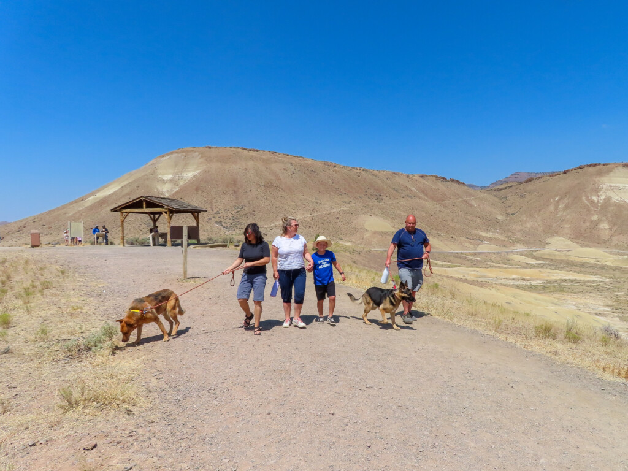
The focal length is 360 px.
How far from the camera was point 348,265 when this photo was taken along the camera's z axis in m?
19.9

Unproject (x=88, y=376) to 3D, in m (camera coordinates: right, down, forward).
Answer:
(-2.85, 1.79, 4.50)

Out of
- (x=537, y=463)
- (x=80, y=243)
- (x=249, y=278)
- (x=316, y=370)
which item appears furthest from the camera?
(x=80, y=243)

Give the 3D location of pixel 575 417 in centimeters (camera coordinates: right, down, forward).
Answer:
(296, 207, 403)

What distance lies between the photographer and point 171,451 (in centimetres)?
308

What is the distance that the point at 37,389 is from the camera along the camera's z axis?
164 inches

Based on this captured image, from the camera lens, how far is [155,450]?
3082mm

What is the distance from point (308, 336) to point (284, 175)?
6920 cm

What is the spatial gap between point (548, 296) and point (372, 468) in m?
21.5

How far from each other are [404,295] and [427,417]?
3272 mm

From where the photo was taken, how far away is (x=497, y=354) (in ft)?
20.2

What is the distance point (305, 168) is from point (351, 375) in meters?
76.7

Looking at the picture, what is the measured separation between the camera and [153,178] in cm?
6956

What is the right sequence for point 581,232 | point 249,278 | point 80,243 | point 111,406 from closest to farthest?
point 111,406 → point 249,278 → point 80,243 → point 581,232

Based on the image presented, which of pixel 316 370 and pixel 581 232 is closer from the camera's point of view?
pixel 316 370

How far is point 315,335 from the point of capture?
6445 mm

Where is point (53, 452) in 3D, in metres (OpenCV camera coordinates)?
(-2.20, 1.83, 3.00)

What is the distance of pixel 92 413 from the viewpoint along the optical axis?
360cm

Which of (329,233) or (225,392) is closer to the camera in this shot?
(225,392)

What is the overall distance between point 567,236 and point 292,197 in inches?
2148

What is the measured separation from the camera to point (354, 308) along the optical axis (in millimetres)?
9289

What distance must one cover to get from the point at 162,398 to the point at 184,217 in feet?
184

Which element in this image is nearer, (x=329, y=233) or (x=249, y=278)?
(x=249, y=278)
